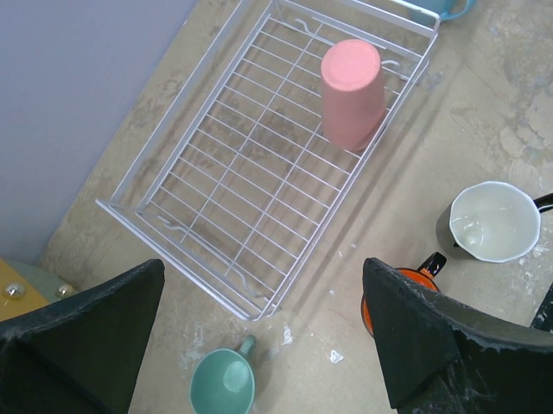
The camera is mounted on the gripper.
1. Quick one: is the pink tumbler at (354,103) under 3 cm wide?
no
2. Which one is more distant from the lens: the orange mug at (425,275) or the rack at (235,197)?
the rack
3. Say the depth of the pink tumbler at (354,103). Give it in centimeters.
35.4 cm
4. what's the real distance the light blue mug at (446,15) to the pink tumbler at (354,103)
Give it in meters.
0.281 m
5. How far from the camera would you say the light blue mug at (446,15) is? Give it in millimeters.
494 mm
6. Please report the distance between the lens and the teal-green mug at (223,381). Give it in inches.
18.5 in
